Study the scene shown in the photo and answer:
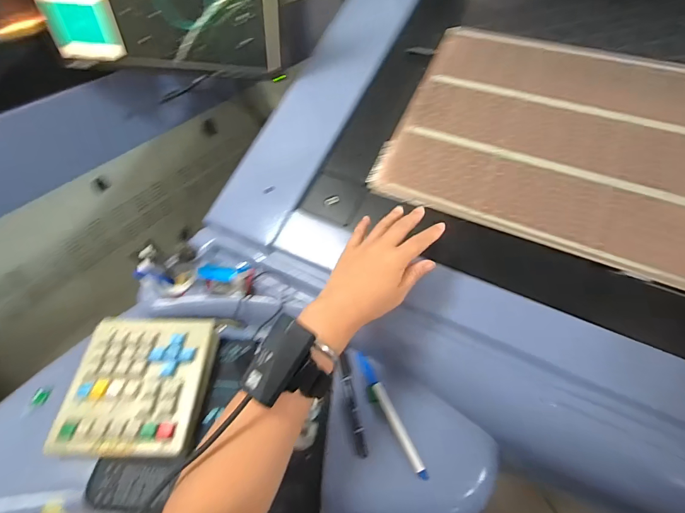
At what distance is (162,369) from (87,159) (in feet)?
1.924

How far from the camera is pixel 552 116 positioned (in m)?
0.500

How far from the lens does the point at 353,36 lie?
24.90 inches

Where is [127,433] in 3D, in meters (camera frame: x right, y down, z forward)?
(-0.242, 0.199, 0.401)

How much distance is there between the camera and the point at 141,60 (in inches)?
24.64

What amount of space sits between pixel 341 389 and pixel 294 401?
0.499 feet

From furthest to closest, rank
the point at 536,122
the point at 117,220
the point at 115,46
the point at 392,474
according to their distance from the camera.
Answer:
1. the point at 117,220
2. the point at 115,46
3. the point at 536,122
4. the point at 392,474

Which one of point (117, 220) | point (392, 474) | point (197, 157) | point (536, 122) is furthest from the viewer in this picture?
point (197, 157)

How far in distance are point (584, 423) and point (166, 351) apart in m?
0.499

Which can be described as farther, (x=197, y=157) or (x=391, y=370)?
(x=197, y=157)

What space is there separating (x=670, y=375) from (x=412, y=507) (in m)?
0.315

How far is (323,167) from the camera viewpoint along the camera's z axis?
54.4 cm

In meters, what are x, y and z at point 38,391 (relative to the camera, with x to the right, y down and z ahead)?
(-0.396, 0.176, 0.464)

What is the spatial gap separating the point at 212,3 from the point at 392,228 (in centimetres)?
45.6

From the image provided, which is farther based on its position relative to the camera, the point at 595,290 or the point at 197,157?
the point at 197,157

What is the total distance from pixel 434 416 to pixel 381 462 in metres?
0.084

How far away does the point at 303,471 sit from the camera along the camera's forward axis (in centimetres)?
40.4

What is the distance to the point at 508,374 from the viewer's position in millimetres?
417

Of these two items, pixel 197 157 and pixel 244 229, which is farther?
pixel 197 157

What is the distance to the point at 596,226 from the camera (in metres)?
0.442

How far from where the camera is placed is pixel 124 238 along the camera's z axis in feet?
3.092

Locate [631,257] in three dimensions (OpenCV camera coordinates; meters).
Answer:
(0.353, 0.001, 0.437)

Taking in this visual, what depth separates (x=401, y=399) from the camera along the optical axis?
453mm
